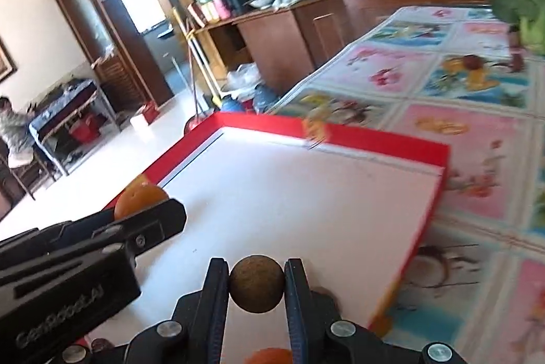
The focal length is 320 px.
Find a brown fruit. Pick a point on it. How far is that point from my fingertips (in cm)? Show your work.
Where the fingertips would meet: pixel (258, 273), depth ≈ 12.9 cm
Brown fruit: pixel (257, 281), depth ≈ 11.5 cm
Ahead = object depth - fingertip depth = 11.5 - 12.9 = -1.4 cm
Right of the fingertips ≈ 0.0 cm
Down from the fingertips ≈ 0.0 cm
Distance = sqrt(ahead^2 + right^2 + down^2) = sqrt((-1.4)^2 + 0.0^2 + 0.0^2) = 1.4 cm
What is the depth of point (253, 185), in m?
0.280
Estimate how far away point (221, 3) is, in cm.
156.9
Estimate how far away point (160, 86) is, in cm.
358.5
